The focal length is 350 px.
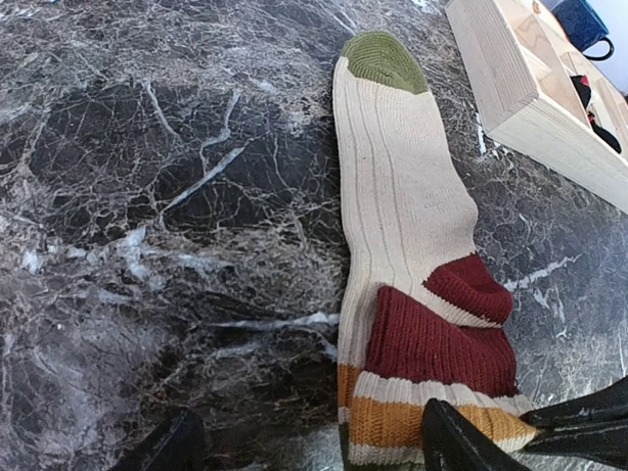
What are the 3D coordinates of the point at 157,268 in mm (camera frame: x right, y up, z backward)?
(-58, -12, -121)

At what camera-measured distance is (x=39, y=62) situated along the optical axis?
123mm

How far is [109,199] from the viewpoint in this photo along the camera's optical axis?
4.77 inches

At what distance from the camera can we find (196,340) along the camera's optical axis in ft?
0.389

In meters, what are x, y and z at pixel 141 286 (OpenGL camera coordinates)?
(-0.063, -0.019, -0.117)

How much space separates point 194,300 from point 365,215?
0.082m

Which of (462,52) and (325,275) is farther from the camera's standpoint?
(462,52)

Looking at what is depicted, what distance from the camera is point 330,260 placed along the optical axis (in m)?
0.148

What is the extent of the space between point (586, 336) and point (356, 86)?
0.249 metres

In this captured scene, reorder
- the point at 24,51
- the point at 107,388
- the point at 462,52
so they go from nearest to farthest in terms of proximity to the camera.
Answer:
the point at 107,388
the point at 24,51
the point at 462,52

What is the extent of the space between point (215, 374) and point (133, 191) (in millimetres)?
77

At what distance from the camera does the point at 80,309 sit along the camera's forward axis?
0.105 metres

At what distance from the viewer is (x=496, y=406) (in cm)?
10.5

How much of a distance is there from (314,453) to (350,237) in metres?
0.091

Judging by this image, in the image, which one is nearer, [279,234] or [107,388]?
[107,388]

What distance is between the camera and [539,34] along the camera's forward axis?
24.6cm

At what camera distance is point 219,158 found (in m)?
0.144

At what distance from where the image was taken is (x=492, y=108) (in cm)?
21.6

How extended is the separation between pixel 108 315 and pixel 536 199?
273 mm

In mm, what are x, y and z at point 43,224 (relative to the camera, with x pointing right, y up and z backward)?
(-105, 5, -108)

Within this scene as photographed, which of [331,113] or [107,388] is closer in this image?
[107,388]

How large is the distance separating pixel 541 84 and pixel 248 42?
0.830 ft

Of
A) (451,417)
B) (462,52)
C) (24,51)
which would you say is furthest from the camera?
(462,52)
